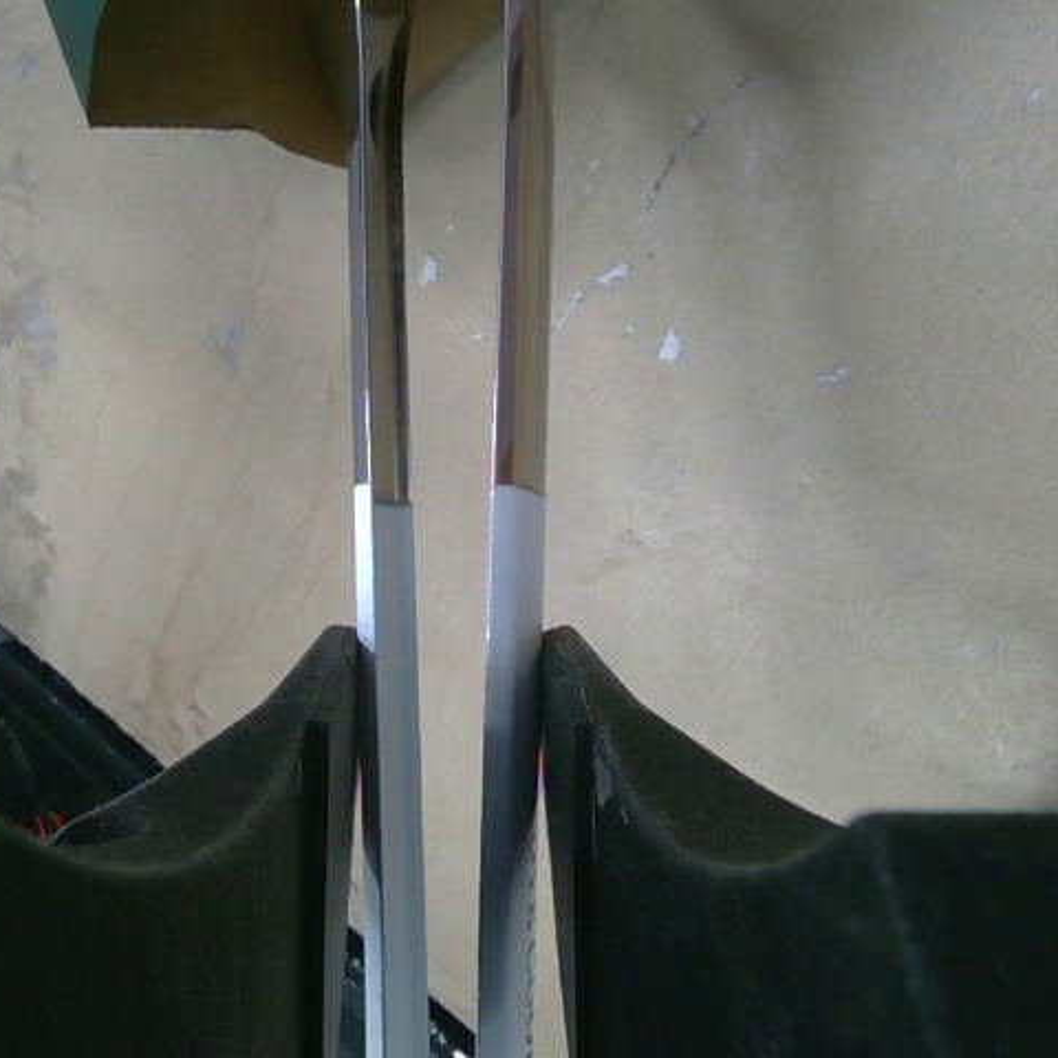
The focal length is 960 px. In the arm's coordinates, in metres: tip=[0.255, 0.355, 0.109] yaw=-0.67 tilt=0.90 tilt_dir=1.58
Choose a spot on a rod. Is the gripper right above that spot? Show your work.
Rod: pixel (519, 395)
Spot straight below the gripper: (707, 534)
Error right in the image ≈ 0.009 m (measured in the arm's xy plane; from this camera angle, the point appears left of the landing spot)
Error up in the image ≈ 0.039 m
Image right, in the arm's axes = (cos(yaw), sin(yaw)) = (cos(-0.67), sin(-0.67)) = (0.784, -0.621)
Image up, in the arm's axes = (-sin(yaw), cos(yaw)) = (0.621, 0.784)
Move = error right × image right + error up × image up = 0.009 × (0.784, -0.621) + 0.039 × (0.621, 0.784) = (0.031, 0.025) m
New position = tip + move = (0.255, 0.355) + (0.031, 0.025) = (0.286, 0.380) m
Distance to move = √(0.031² + 0.025²) = 0.040 m
Lined up (within 0.02 m)? 0.040 ≥ 0.02, so no
